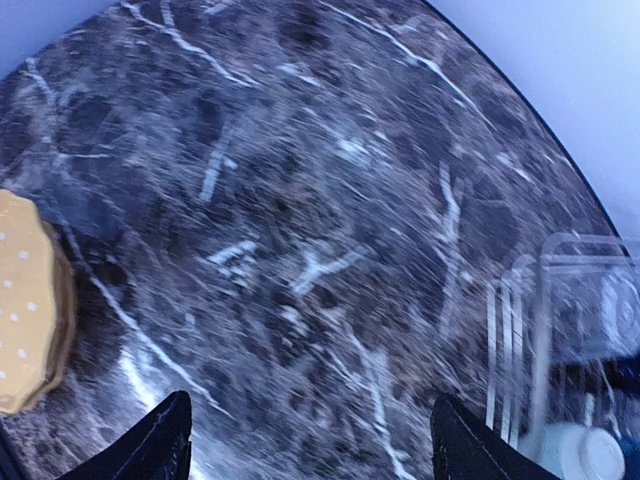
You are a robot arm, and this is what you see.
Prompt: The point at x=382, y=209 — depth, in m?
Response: 0.298 meters

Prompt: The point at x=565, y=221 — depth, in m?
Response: 0.310 meters

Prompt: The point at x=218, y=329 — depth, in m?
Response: 0.264 meters

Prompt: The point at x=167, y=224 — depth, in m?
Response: 0.282 meters

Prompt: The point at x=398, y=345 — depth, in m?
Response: 0.269 meters

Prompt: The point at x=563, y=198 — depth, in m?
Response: 0.317 meters

